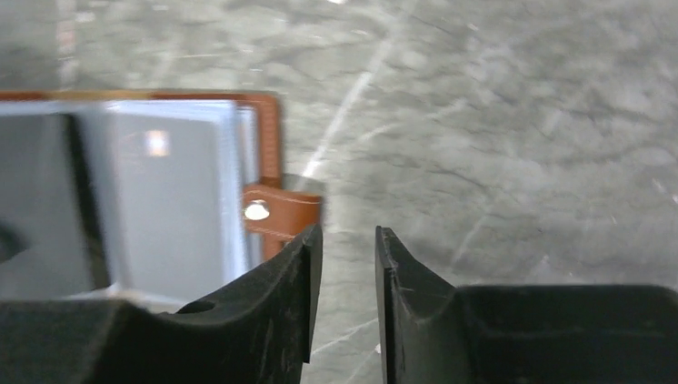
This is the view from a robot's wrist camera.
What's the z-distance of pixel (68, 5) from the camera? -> 17.7cm.
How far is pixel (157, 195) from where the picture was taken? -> 19.2cm.
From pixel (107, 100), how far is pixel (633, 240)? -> 23.9cm.
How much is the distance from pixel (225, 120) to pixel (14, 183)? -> 9.1cm.
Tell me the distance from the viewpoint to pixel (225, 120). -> 17.4cm.
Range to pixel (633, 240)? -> 15.8cm.
